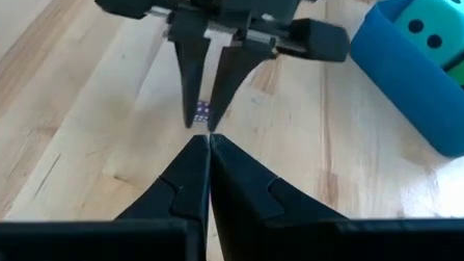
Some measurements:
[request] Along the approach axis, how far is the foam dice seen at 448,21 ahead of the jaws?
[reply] Around 11.6 in forward.
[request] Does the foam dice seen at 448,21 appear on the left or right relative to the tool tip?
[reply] The foam dice seen at 448,21? right.
